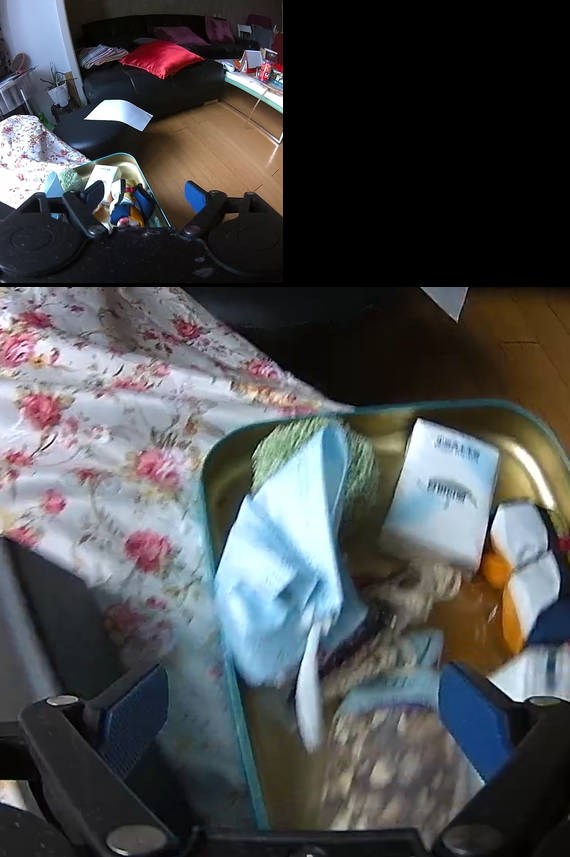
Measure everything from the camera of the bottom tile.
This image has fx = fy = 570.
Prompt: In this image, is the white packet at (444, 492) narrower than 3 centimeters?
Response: no

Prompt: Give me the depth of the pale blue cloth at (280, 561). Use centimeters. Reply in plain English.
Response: From the viewpoint of this photo, the pale blue cloth at (280, 561) is 18.8 centimeters away.

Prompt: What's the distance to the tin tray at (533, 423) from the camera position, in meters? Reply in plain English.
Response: The tin tray at (533, 423) is at a depth of 0.302 meters.

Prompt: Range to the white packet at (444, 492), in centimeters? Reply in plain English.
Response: The white packet at (444, 492) has a depth from the camera of 27.8 centimeters.

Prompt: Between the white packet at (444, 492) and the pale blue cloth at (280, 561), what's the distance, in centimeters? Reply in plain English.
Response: The direct distance between the white packet at (444, 492) and the pale blue cloth at (280, 561) works out to 12.2 centimeters.

